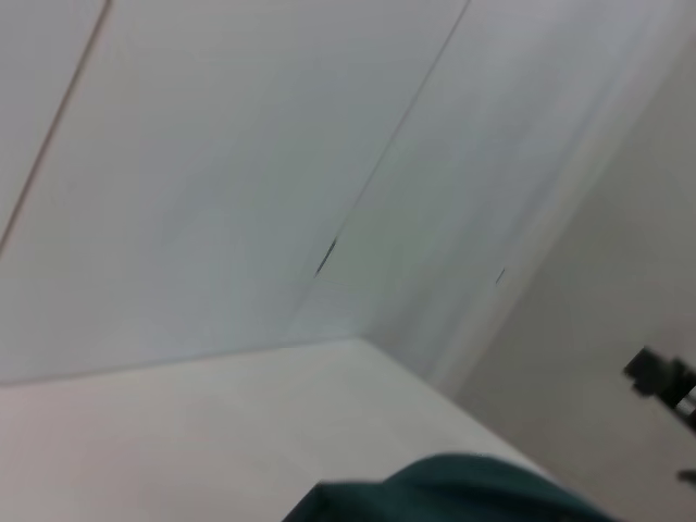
Question: Check which of the surface at x=277, y=119 and the surface at x=89, y=177 is farther from the camera. Use a full sentence.
Answer: Of the surface at x=277, y=119 and the surface at x=89, y=177, the more remote from the camera is the surface at x=277, y=119.

Question: Check which of the surface at x=519, y=209 and the surface at x=440, y=362 is farther from the camera. Use a full sentence.
Answer: Of the surface at x=519, y=209 and the surface at x=440, y=362, the more remote from the camera is the surface at x=440, y=362.

Question: Check which of the surface at x=221, y=95 and the surface at x=532, y=234 is farther from the camera. Use a full sentence.
Answer: Of the surface at x=221, y=95 and the surface at x=532, y=234, the more remote from the camera is the surface at x=532, y=234.

Question: Tell me the distance from the camera to the surface at x=396, y=248. Measure in centimetres. A rough figure will do. Use a full sentence.
Answer: The surface at x=396, y=248 sits 85 centimetres from the camera.

Question: Estimate, in the real 3D scene, the distance from the surface at x=221, y=95 to the surface at x=89, y=177. Measure in centimetres. A rough figure will do. Use a full sentence.
Answer: From the surface at x=221, y=95 to the surface at x=89, y=177 it is 11 centimetres.

